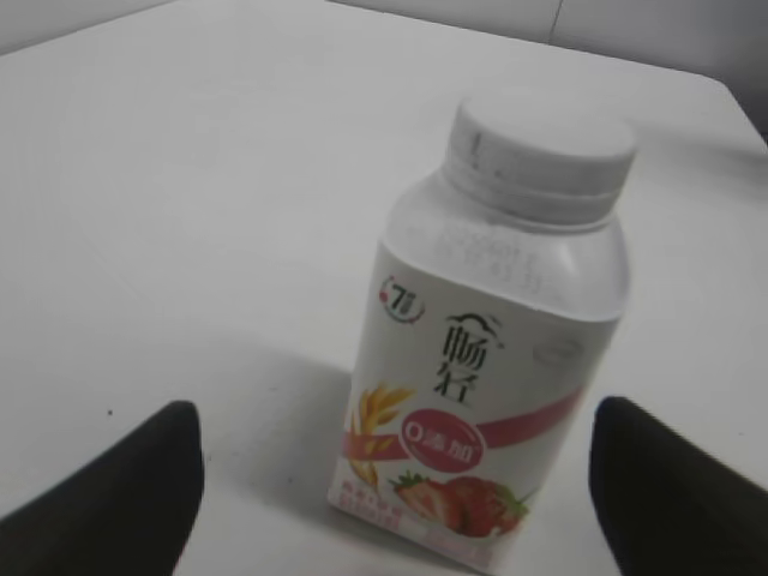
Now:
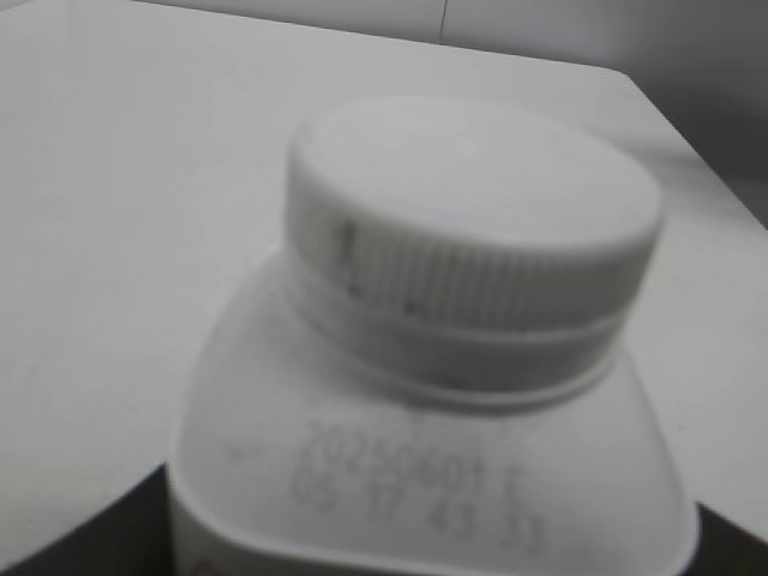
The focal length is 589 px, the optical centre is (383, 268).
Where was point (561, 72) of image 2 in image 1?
[657, 76]
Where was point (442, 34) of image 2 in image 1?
[551, 36]
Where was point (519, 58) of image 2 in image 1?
[619, 60]
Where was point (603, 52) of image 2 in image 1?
[700, 60]
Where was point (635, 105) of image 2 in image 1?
[722, 109]
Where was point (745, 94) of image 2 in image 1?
out of view
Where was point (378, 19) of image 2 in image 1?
[493, 19]
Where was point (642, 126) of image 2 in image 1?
[724, 127]
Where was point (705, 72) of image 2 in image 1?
out of view
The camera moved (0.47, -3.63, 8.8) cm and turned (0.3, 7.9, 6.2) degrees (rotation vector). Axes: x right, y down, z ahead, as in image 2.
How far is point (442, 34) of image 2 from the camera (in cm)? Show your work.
In image 1: (551, 36)
Lens distortion: small
With the camera's turn undone = (551, 36) rotated by (-0.3, -7.9, -6.2) degrees = (441, 34)
Disparity in x = 441 - 442 = -1 px, too small to triangulate
Depth ≈ 61.2 cm
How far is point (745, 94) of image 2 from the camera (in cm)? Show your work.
In image 1: out of view, so can't triangulate
Depth ≈ 61.3 cm
